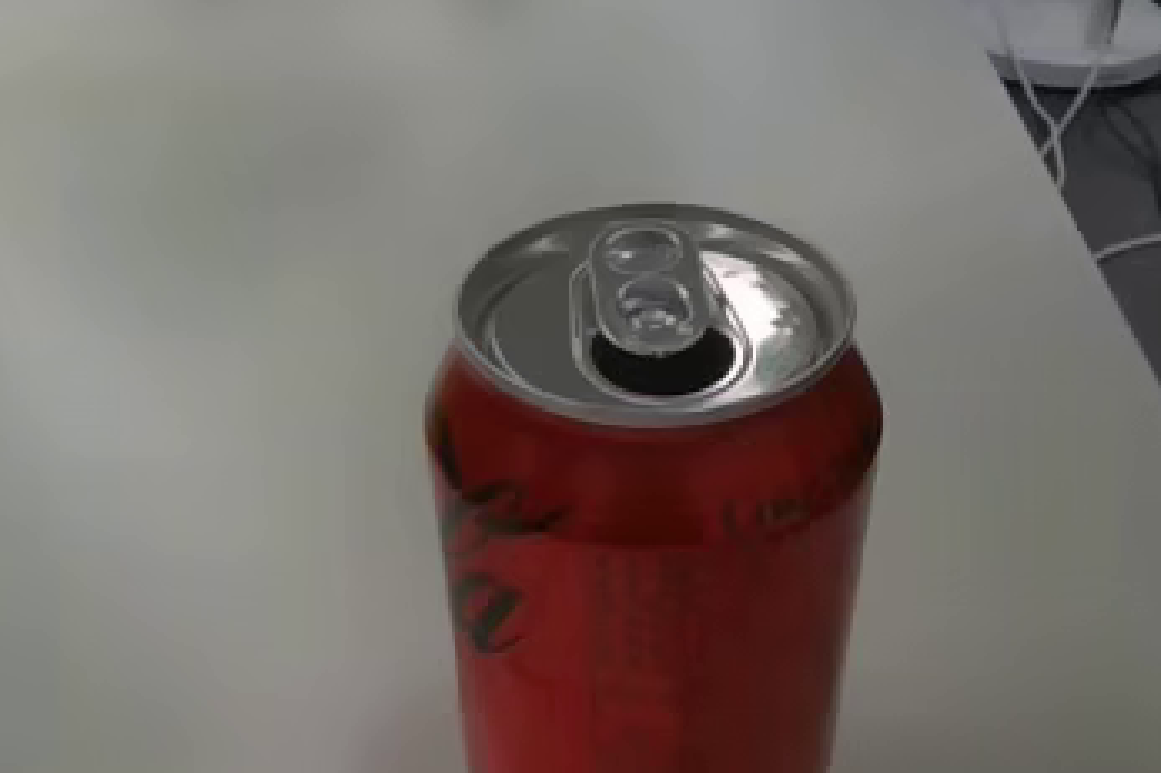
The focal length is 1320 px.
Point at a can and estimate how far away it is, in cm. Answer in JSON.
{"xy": [650, 496], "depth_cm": 16.5}
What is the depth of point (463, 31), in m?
0.585
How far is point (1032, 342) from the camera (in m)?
0.392
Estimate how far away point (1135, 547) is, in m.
0.325
